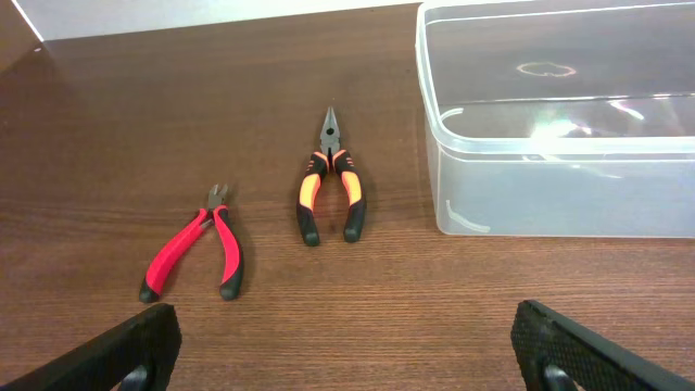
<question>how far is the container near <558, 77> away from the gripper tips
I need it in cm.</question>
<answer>About 32.8 centimetres</answer>
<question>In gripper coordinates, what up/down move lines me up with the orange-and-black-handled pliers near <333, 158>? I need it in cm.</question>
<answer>3.3 centimetres down</answer>
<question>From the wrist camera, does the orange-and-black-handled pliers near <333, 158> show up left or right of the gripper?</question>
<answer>Left</answer>
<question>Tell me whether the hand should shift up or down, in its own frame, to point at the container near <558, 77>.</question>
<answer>Up</answer>
